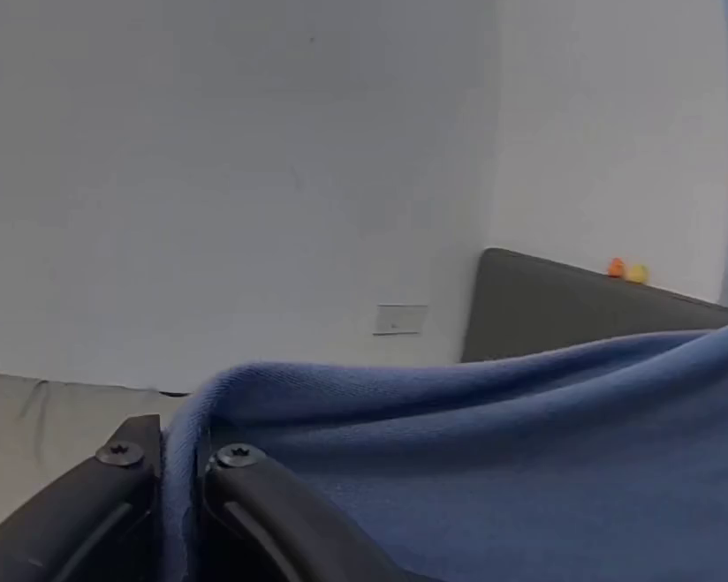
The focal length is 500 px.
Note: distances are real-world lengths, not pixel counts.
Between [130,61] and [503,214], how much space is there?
119.6 cm

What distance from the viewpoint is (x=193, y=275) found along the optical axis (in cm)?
128.8

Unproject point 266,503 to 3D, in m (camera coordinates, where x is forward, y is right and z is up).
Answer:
(0.080, -0.014, -0.036)

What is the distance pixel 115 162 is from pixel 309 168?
0.53 m

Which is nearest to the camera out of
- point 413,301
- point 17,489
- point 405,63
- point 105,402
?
point 17,489

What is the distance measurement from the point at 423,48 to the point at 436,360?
970 mm

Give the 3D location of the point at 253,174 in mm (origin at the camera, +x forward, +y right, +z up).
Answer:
(1289, -288, 309)

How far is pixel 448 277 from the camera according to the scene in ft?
5.33

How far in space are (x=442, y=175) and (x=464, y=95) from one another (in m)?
0.26

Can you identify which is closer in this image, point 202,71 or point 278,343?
point 202,71

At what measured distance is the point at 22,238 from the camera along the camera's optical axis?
1.07 m

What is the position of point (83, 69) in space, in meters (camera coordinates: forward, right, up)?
(1.030, -0.679, 0.557)

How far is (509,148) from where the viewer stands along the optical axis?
1.55 m

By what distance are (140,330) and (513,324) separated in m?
1.04

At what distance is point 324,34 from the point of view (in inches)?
50.40

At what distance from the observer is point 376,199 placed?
1.46 m

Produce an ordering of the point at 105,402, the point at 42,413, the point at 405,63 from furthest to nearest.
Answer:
the point at 405,63 > the point at 105,402 > the point at 42,413

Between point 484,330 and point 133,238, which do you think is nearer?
point 133,238

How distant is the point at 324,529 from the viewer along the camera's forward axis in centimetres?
7.6

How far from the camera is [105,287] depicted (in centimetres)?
119.7

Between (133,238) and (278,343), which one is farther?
(278,343)

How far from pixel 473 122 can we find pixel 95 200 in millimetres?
1154

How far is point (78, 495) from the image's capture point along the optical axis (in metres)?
0.07
